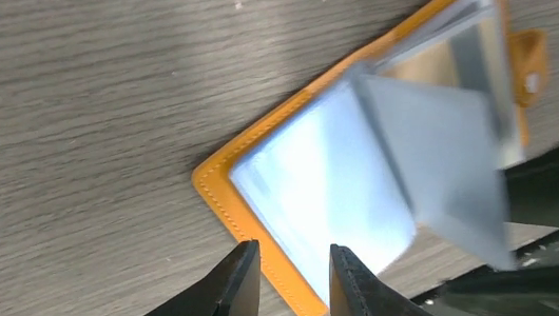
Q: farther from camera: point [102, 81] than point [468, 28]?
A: No.
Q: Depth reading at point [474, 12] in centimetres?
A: 19.3
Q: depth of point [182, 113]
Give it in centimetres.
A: 16.9
